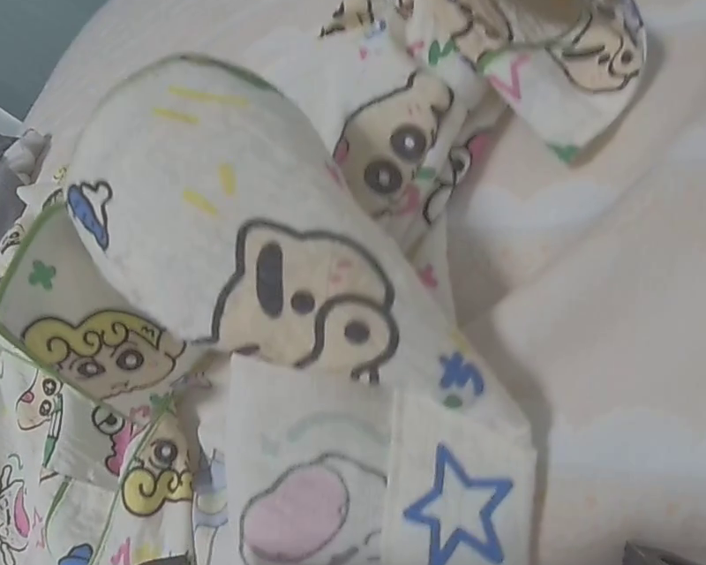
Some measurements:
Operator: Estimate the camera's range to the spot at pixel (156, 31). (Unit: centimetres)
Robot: 53.0cm
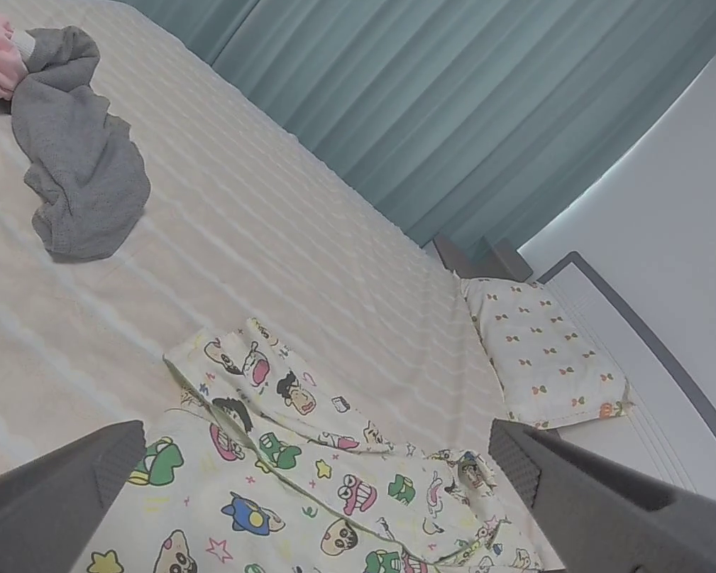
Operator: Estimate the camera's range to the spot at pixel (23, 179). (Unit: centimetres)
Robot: 30.4cm
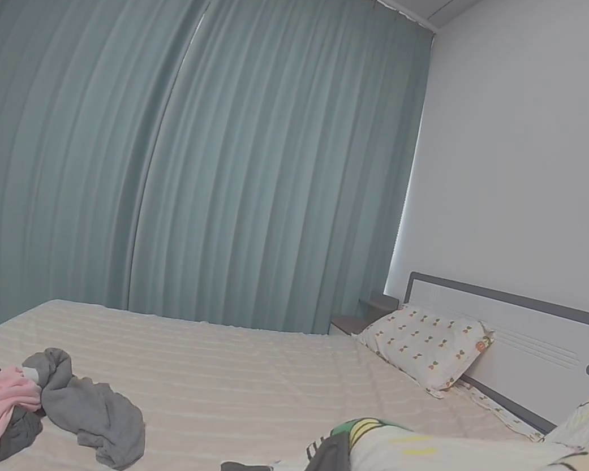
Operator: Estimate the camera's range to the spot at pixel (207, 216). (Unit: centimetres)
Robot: 173.1cm
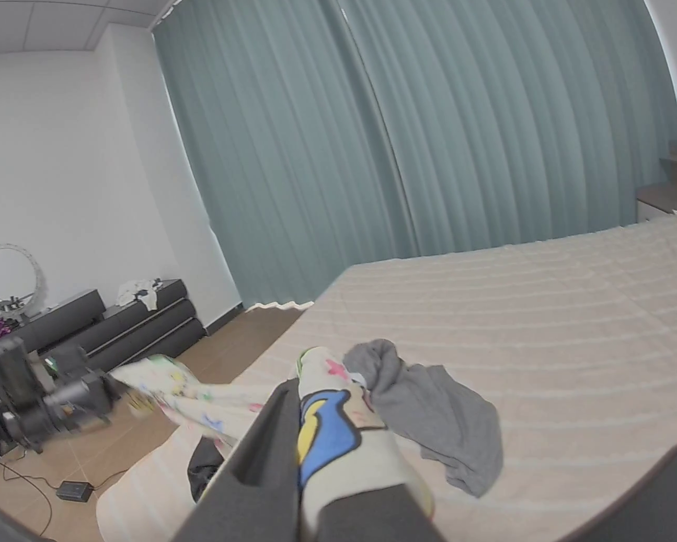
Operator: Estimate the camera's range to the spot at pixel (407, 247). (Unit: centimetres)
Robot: 160.8cm
